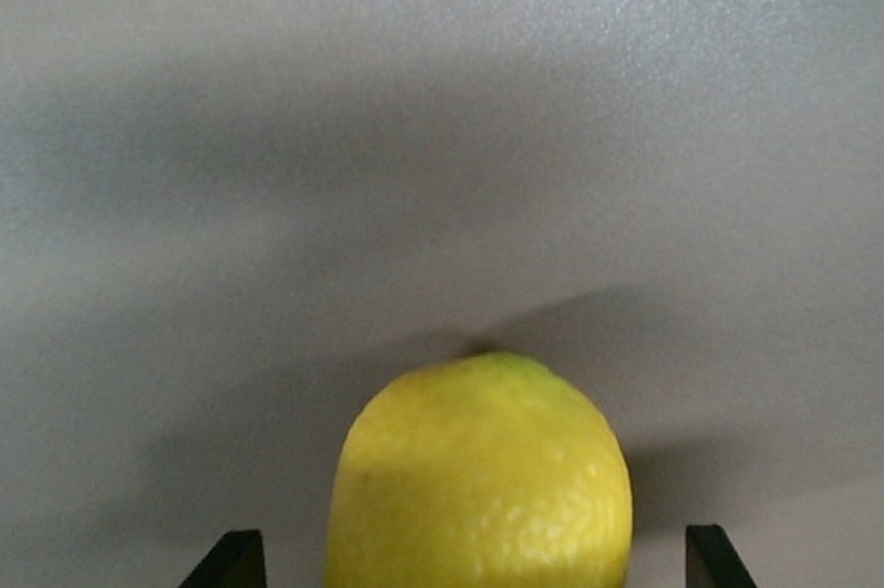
To aim at the lemon located at (479,527), where should the TCP go, across and up or down in centimetres?
right: 0.3 centimetres, then up: 2.2 centimetres

